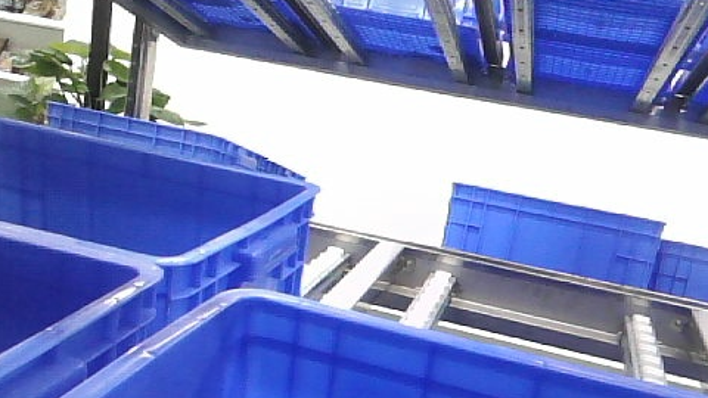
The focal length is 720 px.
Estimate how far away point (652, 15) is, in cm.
128.8
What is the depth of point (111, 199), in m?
0.83
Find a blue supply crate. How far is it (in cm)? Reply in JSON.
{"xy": [502, 224], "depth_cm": 150.5}
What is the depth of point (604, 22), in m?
1.37
